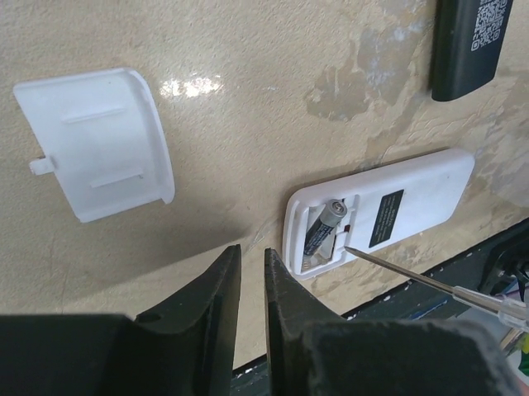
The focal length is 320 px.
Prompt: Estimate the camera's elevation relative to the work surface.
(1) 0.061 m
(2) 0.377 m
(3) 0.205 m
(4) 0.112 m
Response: 4

